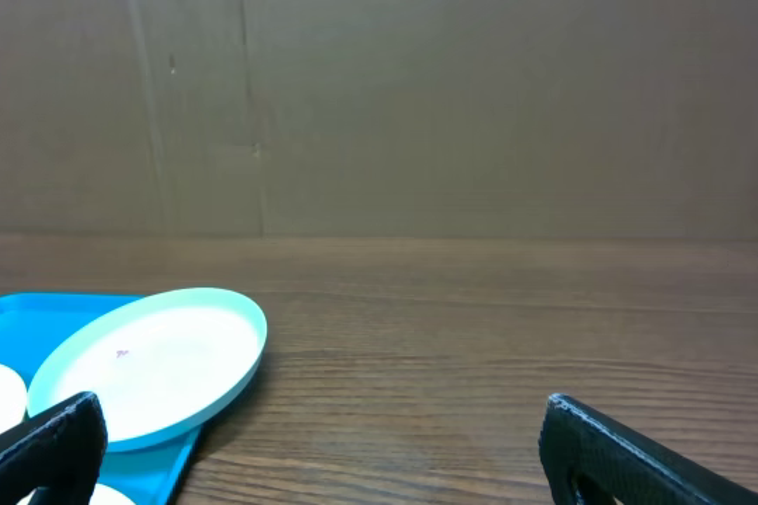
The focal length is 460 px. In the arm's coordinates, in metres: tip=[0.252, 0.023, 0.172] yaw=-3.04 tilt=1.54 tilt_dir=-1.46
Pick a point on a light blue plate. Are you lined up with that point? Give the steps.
Light blue plate: pixel (135, 327)
Where the gripper would land if lowered straight down: below the picture
Error right in the picture ≈ -0.183 m
Error up in the picture ≈ 0.278 m
Picture right, in the arm's axes = (cos(yaw), sin(yaw)) = (cos(-3.04), sin(-3.04)) = (-0.995, -0.101)
Picture up, in the arm's axes = (-sin(yaw), cos(yaw)) = (0.101, -0.995)
Move = error right * picture right + error up * picture up = -0.183 * (-0.995, -0.101) + 0.278 * (0.101, -0.995) = (0.210, -0.258) m
New position = tip + move = (0.252, 0.023) + (0.210, -0.258) = (0.462, -0.235) m
Distance to move = sqrt(0.210^2 + (-0.258)^2) = 0.333 m
Lined up (within 0.02 m)? 0.333 >= 0.02, so no
